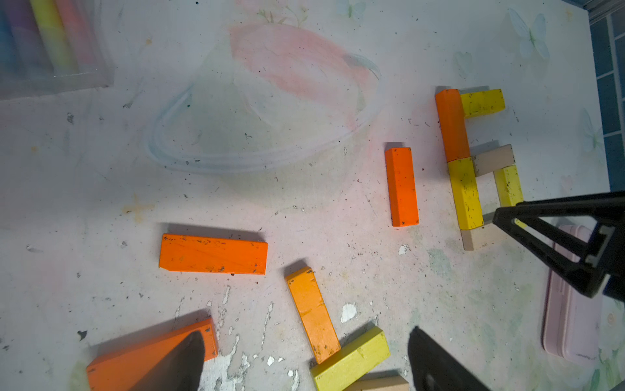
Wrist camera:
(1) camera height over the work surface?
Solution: 22.5 centimetres.
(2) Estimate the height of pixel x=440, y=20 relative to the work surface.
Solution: 0.0 centimetres.
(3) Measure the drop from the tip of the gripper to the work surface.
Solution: 13.3 centimetres.
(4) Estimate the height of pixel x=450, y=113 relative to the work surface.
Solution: 1.5 centimetres.
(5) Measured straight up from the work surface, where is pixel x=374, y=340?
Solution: 1.5 centimetres.
